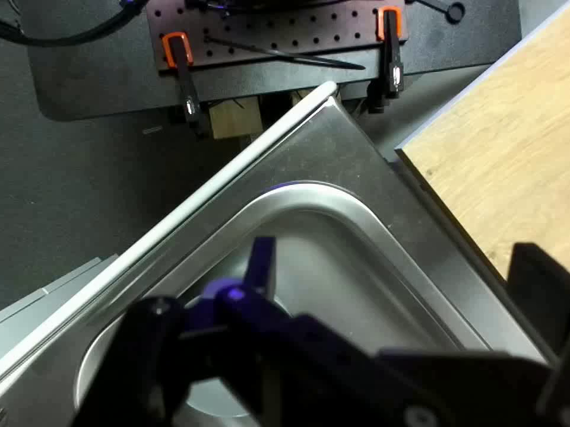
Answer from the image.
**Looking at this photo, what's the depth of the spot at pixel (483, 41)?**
60.5 cm

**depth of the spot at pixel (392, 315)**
64.9 cm

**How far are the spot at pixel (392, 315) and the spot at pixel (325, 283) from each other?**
11.4 cm

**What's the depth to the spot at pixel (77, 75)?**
56.7 cm

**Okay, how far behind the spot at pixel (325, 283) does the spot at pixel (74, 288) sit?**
40.7 cm

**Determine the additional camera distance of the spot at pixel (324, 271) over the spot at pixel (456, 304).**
13.2 cm

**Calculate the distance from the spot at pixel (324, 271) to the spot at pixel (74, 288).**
69.3 cm

